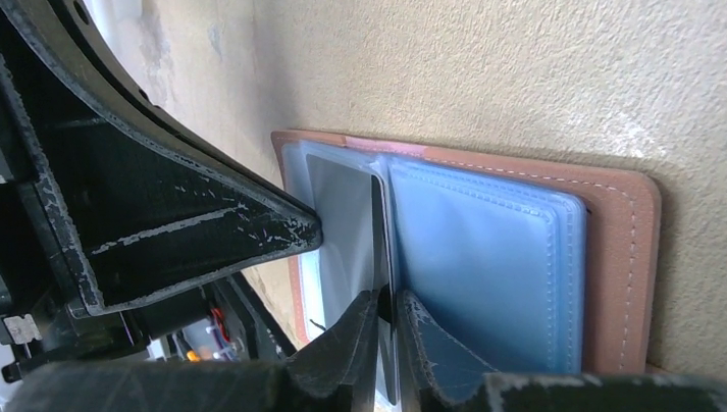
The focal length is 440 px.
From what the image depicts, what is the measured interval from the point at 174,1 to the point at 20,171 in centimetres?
18.0

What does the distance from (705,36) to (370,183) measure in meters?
0.095

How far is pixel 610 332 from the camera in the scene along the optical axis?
0.282 feet

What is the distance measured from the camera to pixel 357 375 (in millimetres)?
77

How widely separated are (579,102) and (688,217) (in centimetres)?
2.8

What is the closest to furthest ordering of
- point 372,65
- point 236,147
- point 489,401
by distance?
point 489,401, point 372,65, point 236,147

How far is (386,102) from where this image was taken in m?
0.131

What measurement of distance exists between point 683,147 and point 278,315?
27.0 centimetres

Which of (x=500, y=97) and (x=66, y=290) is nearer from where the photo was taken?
(x=500, y=97)

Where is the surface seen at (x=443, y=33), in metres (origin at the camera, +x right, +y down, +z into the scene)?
(0.019, -0.041, 0.105)

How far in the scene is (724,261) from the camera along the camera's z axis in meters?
0.068

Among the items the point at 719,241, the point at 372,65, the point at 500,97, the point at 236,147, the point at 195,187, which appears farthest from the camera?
the point at 236,147

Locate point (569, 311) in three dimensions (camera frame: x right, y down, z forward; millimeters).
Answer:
(43, 22, 89)

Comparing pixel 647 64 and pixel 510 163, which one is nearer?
pixel 647 64

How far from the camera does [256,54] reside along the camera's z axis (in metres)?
0.197

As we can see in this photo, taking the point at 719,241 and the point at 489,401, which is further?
the point at 719,241

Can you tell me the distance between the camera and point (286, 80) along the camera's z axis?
0.181m

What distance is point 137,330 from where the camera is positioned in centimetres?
37.0

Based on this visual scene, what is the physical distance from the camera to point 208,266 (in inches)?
6.56

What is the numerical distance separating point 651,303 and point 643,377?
2.36 inches

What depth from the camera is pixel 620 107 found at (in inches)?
2.98

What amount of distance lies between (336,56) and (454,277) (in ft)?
0.262

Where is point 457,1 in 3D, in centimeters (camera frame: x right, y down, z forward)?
(2.1, -4.5, 9.9)
